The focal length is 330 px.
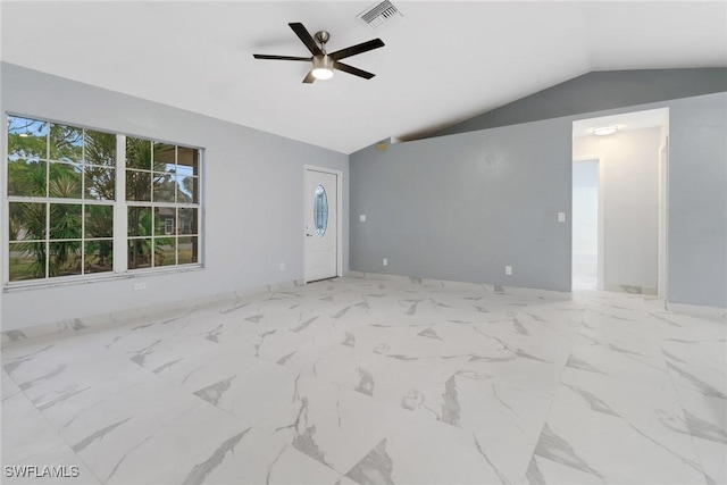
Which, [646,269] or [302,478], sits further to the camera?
[646,269]

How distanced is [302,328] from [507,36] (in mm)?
4050

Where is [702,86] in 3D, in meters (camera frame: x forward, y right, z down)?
(4.50, 4.62, -2.12)

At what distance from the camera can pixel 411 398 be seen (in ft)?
6.78

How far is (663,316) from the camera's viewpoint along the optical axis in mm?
3932

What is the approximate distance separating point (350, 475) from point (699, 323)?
14.3 ft

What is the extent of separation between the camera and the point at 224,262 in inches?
188

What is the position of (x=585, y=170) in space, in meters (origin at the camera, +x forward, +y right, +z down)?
(8.02, 5.39, -1.74)

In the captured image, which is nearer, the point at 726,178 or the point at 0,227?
the point at 0,227

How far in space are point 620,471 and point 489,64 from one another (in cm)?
449

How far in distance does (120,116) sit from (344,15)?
8.88 feet

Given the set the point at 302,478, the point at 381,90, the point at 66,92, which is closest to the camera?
the point at 302,478

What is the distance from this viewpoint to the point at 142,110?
3873 millimetres

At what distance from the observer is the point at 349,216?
6.99 metres

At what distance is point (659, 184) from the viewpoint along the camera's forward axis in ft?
16.5

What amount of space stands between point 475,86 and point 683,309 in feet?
13.0

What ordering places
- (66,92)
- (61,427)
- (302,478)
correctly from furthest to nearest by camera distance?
(66,92) > (61,427) > (302,478)

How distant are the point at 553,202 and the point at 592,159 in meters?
1.54

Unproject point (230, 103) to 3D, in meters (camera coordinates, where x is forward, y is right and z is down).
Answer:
(4.32, -1.75, -1.81)

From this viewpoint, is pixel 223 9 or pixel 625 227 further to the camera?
pixel 625 227

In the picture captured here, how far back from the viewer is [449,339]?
3.13 m

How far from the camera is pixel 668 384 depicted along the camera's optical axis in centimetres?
224

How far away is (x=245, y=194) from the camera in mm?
5016
